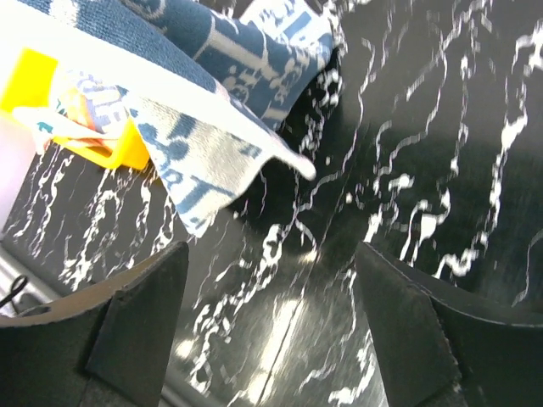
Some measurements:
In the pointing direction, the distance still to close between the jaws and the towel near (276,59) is 21.0 cm.
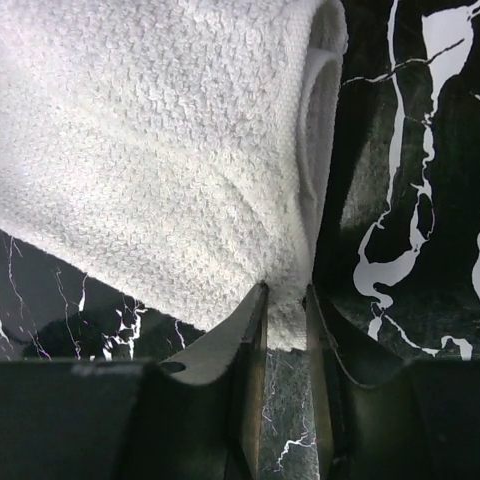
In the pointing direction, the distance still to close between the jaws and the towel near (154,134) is 4.4 cm.
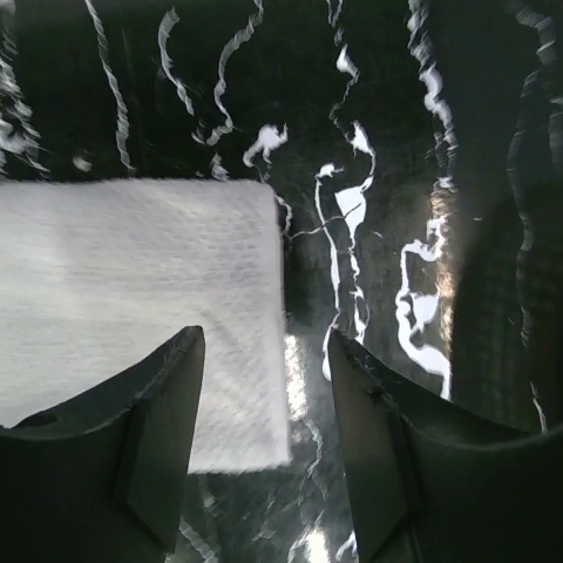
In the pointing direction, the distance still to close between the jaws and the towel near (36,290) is 4.4 cm.
